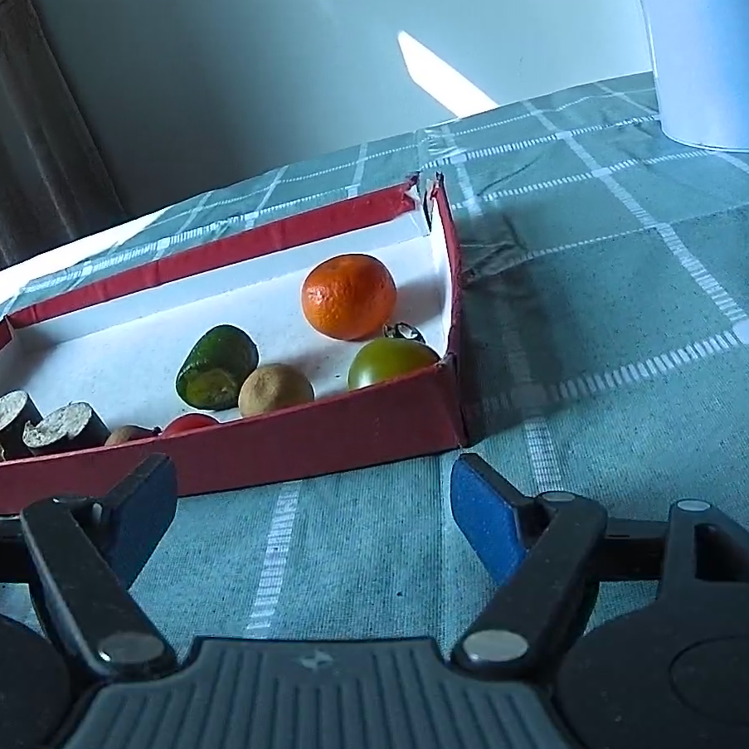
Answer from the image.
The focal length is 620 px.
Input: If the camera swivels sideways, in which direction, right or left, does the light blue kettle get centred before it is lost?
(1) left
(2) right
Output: 2
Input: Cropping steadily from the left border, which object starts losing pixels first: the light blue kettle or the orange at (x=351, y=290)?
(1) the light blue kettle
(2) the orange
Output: 2
